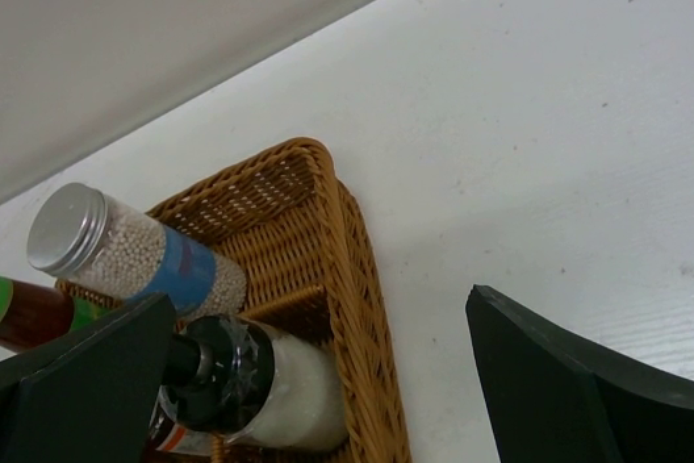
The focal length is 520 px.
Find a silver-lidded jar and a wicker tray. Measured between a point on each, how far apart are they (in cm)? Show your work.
Silver-lidded jar: at (90, 238), depth ≈ 29.8 cm
Wicker tray: at (276, 212), depth ≈ 42.5 cm
Offset across the image ≈ 9.6 cm
Depth offset = 42.5 - 29.8 = 12.7 cm
Straight-line distance = √(offset across the image² + depth offset²) = √(9.6² + 12.7²) = 15.9 cm
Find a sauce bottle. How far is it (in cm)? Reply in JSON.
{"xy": [20, 315], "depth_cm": 35.0}
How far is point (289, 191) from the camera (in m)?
0.41
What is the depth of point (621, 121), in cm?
32.3
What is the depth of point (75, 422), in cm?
9.4
